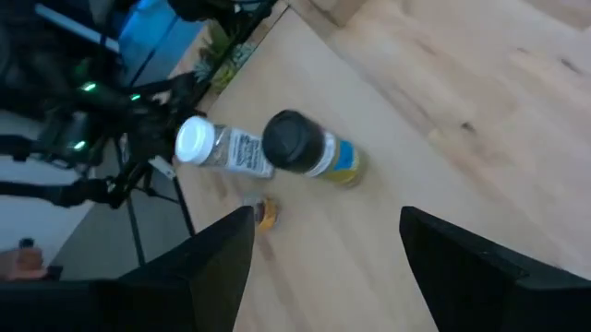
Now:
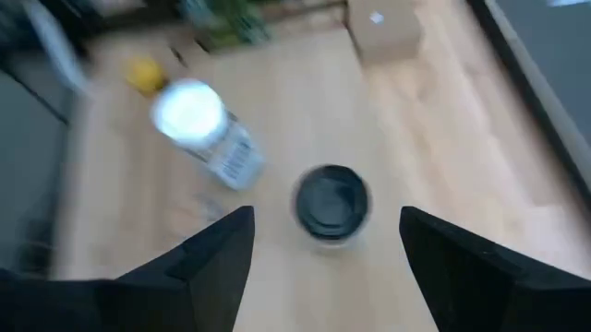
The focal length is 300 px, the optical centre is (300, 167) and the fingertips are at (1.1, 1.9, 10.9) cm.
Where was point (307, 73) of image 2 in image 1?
[279, 59]
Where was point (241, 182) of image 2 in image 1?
[262, 168]
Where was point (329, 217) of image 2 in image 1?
[288, 148]
